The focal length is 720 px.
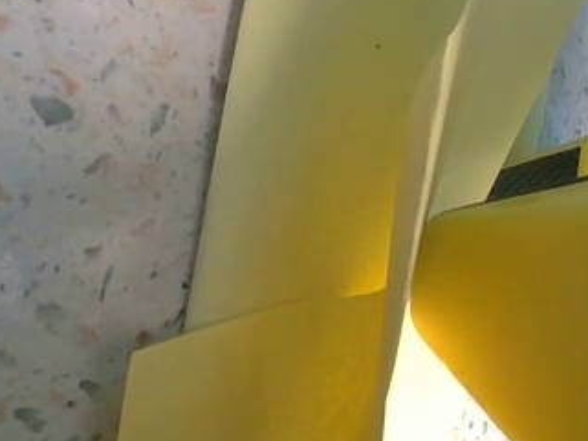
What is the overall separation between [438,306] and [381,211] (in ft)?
0.07

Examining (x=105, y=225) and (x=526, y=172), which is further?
(x=526, y=172)

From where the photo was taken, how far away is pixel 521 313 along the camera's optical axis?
7.5cm

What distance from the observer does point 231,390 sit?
0.293 feet

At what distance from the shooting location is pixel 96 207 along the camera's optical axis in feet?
0.24

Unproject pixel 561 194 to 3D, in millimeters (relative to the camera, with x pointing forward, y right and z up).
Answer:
(77, 29, 3)

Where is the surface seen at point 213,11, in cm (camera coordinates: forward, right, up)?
(8.2, -0.9, 2.4)

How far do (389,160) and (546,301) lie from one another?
0.04 m

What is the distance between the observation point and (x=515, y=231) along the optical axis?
7.6 centimetres

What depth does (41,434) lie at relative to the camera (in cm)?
7.3

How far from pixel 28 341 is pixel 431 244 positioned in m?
0.05

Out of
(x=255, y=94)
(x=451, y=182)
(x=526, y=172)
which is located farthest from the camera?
(x=526, y=172)

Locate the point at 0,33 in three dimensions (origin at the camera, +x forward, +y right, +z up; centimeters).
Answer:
(6.4, -2.6, 1.7)

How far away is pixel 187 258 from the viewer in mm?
84

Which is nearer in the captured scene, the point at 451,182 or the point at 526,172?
the point at 451,182

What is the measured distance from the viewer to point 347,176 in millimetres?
101

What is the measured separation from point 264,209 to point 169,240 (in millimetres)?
15

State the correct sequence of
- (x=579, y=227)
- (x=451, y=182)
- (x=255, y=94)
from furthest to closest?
(x=451, y=182) > (x=255, y=94) > (x=579, y=227)

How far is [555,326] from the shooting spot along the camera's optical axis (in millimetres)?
71

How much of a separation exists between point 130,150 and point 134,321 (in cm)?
1.9

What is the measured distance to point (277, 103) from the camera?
9.1cm

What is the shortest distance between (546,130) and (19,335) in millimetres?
126

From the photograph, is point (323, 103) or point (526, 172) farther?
point (526, 172)
